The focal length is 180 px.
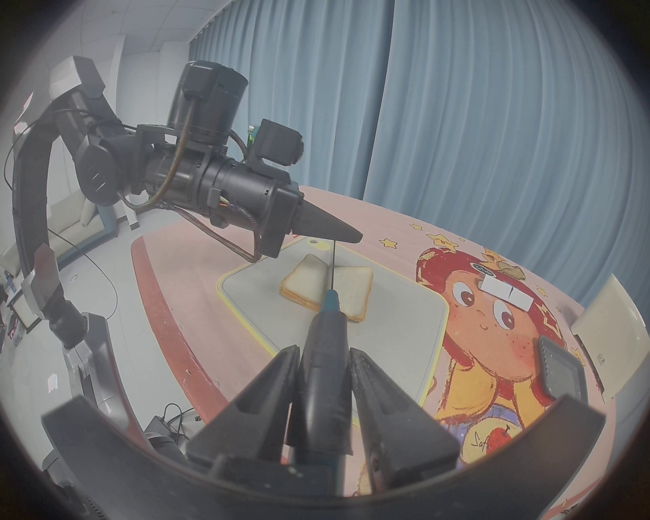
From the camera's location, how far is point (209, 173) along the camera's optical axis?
0.396ft

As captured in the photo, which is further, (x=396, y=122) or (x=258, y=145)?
(x=396, y=122)

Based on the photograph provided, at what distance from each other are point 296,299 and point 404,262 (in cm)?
19.9

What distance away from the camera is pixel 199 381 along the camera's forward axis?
111 millimetres

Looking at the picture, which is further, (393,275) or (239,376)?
(393,275)

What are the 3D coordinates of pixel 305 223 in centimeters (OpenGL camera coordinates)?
(-1.7, 3.2, -15.5)

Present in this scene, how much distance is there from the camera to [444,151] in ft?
2.295

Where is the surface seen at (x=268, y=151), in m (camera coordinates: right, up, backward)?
(-0.046, 0.089, -0.126)

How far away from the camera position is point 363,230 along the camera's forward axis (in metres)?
0.373

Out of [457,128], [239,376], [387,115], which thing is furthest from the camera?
[387,115]

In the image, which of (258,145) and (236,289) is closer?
(258,145)

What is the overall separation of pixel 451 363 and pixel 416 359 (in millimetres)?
45

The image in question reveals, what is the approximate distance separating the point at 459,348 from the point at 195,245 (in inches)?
16.50

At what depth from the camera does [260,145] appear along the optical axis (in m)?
0.123

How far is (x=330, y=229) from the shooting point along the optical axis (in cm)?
16.4

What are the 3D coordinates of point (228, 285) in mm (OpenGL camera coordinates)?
(-122, -32, -204)

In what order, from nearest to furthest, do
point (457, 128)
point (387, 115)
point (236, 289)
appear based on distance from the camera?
point (236, 289) → point (457, 128) → point (387, 115)

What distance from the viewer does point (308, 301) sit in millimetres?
187

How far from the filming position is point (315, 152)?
1098mm

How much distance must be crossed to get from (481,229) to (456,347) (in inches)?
36.12

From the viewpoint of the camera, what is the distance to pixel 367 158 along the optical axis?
0.921 metres

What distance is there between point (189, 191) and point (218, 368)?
15.5 cm

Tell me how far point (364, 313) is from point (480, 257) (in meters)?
0.380
